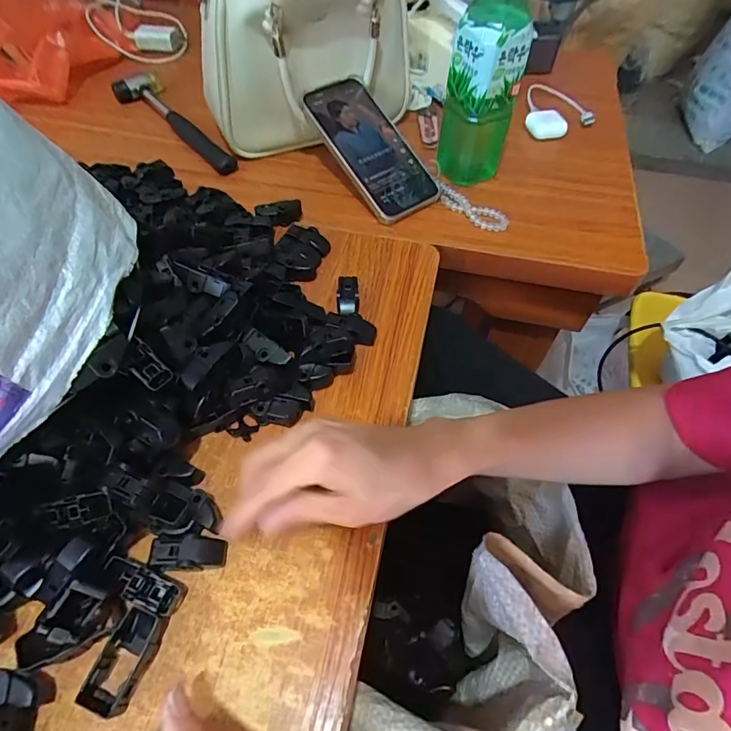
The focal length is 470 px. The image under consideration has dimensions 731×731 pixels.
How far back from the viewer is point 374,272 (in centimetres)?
44.5

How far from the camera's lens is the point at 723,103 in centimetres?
142.3

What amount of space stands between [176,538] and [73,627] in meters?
0.065

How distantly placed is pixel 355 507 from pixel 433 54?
589mm

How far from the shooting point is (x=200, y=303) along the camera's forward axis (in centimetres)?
36.4

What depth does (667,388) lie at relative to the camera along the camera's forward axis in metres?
0.335

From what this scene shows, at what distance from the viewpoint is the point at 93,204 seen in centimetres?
30.3

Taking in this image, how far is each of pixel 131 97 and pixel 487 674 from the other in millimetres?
753

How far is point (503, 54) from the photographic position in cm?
41.1

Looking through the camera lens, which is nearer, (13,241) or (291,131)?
(13,241)

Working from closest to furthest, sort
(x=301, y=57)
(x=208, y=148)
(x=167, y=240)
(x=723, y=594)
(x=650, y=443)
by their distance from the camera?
(x=723, y=594)
(x=650, y=443)
(x=167, y=240)
(x=301, y=57)
(x=208, y=148)

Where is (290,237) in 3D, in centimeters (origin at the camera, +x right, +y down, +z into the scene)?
(-7.1, -12.1, 44.3)

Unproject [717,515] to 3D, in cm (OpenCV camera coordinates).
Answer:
(23.9, 10.2, 31.7)

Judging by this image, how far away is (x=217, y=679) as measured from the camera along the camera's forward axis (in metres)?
0.266

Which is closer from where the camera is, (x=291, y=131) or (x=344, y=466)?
(x=344, y=466)

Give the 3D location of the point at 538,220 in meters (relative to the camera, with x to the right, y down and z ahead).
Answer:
(0.183, -0.153, 0.492)

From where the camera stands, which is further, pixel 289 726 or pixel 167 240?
pixel 167 240

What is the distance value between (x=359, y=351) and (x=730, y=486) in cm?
28.6

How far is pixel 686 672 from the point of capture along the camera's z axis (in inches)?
8.78

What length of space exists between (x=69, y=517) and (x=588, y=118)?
26.90 inches

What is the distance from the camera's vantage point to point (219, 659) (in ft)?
0.890

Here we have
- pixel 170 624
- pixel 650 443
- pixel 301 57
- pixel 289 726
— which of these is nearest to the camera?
pixel 289 726

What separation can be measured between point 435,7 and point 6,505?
670 mm
